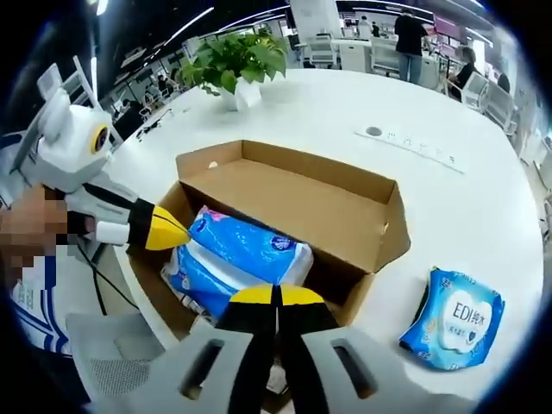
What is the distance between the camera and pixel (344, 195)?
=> 0.254 m
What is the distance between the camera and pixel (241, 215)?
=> 0.197 m
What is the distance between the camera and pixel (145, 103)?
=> 3.962 m
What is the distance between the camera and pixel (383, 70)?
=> 1.846 m
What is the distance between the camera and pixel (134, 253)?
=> 0.213 m
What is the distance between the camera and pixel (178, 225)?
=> 0.165 m
